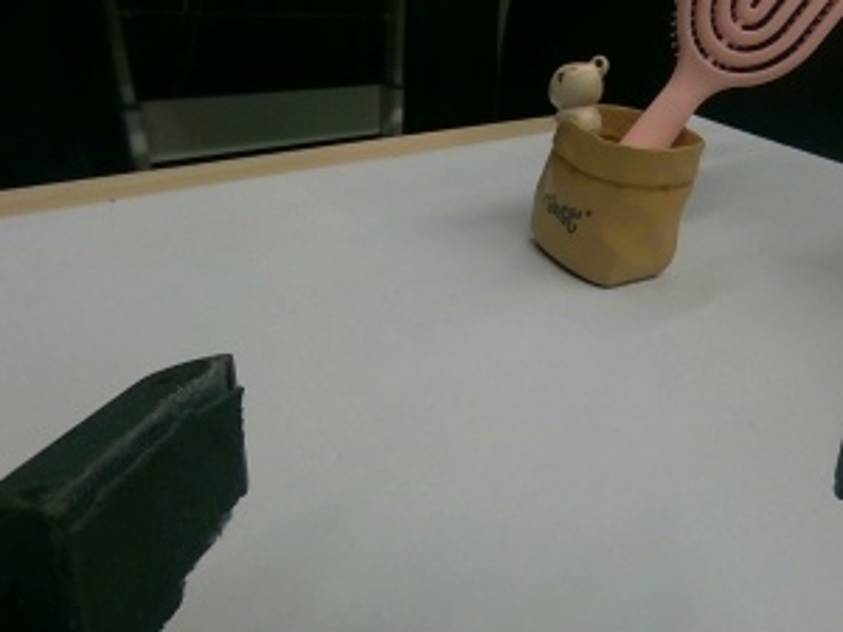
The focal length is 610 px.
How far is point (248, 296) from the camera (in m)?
0.282
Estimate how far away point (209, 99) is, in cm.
156.8
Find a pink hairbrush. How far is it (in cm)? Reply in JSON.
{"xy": [746, 37], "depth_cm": 28.1}
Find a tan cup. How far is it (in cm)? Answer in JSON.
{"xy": [611, 189], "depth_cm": 29.7}
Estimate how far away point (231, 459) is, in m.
0.081
